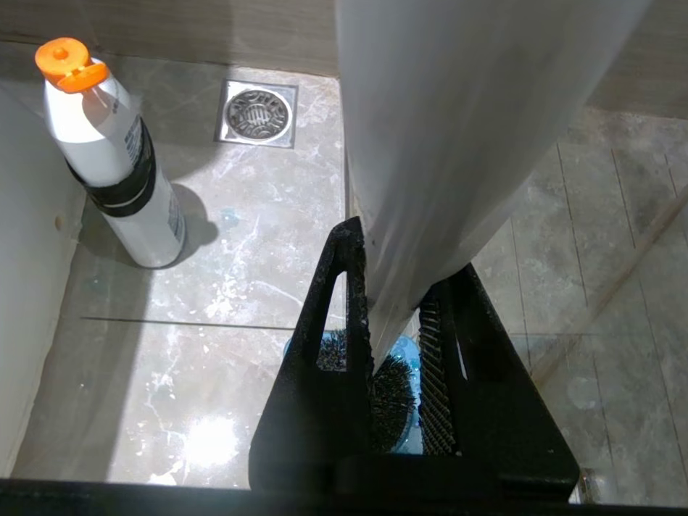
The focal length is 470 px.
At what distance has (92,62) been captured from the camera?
11.65 inches

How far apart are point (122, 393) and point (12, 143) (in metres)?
0.249

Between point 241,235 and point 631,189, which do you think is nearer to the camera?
point 241,235

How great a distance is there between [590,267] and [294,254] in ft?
1.216

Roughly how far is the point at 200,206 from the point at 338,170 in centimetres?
17.8

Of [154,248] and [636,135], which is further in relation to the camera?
[636,135]

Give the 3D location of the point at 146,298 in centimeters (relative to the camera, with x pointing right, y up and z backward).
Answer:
(-21.2, -4.4, -49.9)

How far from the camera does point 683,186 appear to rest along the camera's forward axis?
0.669 metres

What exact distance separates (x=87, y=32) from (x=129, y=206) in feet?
1.110

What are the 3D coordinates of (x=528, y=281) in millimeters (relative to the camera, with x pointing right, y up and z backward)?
(222, -28, -564)

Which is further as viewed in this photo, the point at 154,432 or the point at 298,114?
the point at 298,114

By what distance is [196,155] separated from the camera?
0.575 m

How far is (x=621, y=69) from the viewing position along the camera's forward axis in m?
0.619

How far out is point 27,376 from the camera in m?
0.432

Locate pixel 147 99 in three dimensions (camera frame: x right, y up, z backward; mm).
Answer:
(-251, 202, -594)

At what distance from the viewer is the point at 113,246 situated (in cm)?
51.4

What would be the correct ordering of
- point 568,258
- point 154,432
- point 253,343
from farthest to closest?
point 568,258, point 253,343, point 154,432

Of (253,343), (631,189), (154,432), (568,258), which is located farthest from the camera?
(631,189)

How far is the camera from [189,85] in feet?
2.016

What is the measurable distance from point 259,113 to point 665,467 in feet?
2.069

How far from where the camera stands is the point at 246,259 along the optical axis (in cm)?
53.6

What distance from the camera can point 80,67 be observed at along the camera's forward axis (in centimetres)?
28.7

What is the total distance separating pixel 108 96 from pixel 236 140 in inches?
11.30
